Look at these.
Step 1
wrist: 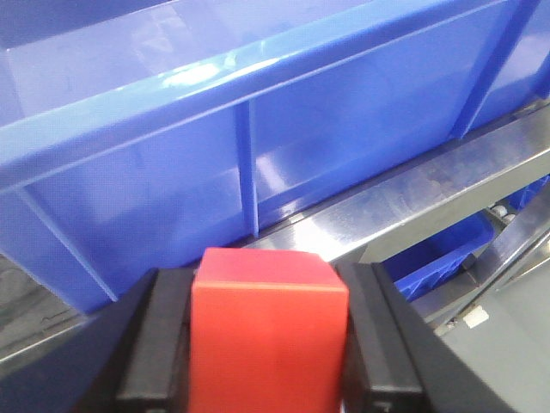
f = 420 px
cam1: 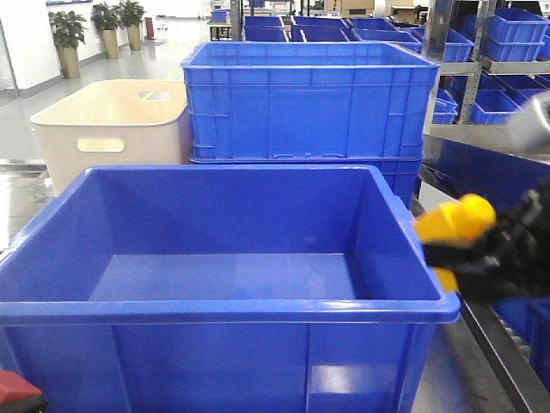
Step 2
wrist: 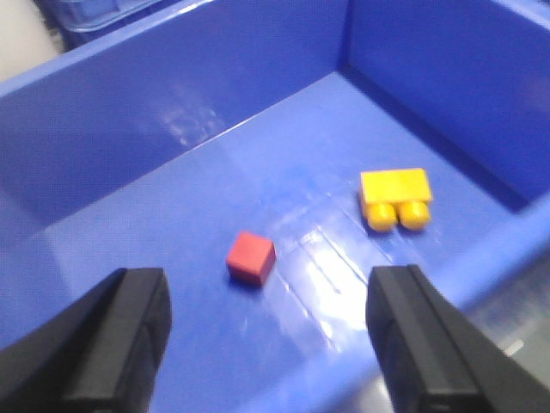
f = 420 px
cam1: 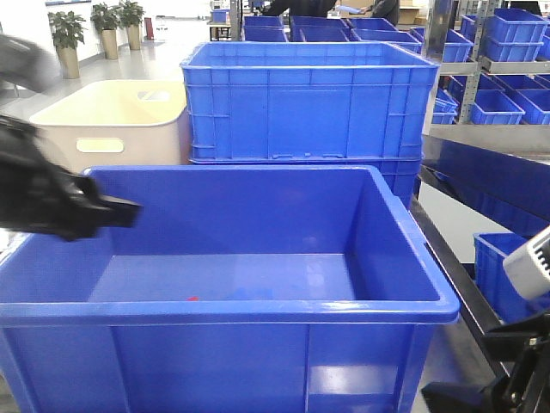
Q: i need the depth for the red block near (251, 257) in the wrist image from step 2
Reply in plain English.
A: Somewhere near 382 millimetres.
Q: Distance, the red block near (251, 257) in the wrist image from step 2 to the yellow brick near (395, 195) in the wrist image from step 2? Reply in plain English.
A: Best guess: 148 millimetres.
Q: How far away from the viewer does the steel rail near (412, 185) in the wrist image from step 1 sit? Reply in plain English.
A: Its depth is about 320 millimetres.
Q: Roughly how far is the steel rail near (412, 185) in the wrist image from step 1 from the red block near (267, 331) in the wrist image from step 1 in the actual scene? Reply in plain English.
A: The distance is about 252 millimetres.
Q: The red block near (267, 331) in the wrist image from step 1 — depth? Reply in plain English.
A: It's roughly 96 millimetres from the lens.
